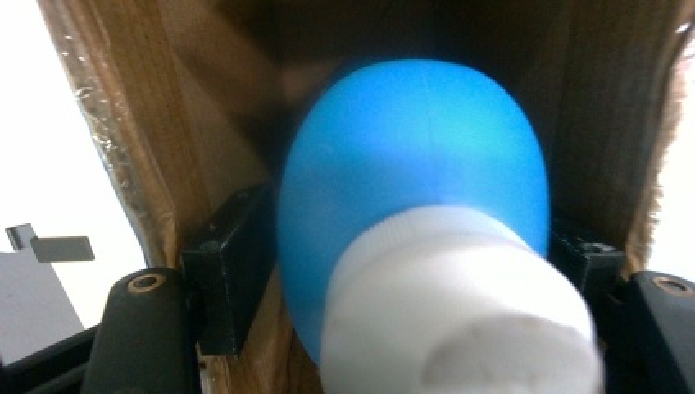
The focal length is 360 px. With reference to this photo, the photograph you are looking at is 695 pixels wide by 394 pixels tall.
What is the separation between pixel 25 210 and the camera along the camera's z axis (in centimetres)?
26.0

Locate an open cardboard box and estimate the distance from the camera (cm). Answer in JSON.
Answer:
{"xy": [140, 123], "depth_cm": 5.9}

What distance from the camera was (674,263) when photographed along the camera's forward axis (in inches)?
10.24

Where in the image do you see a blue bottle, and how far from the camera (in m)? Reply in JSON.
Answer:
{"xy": [413, 189], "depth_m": 0.067}

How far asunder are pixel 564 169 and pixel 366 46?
6.25 inches

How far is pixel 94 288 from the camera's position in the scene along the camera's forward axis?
0.934ft

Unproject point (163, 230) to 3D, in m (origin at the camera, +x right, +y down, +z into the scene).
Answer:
(-0.034, 0.006, 0.065)

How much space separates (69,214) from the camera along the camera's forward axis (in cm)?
25.9

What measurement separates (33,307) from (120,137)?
1.159 ft

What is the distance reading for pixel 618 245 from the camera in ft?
0.22

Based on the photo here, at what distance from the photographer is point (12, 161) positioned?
0.24m

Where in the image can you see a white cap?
(459,311)

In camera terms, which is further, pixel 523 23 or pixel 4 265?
pixel 4 265

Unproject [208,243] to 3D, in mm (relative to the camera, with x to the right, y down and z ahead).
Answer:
(-26, 9, 66)

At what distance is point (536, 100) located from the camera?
10.0 centimetres

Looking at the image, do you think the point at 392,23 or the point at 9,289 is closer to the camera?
the point at 392,23

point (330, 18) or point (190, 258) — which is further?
point (330, 18)

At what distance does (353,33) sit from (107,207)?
0.21m

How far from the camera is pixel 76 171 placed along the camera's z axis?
0.807 feet

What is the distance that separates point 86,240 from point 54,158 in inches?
2.52
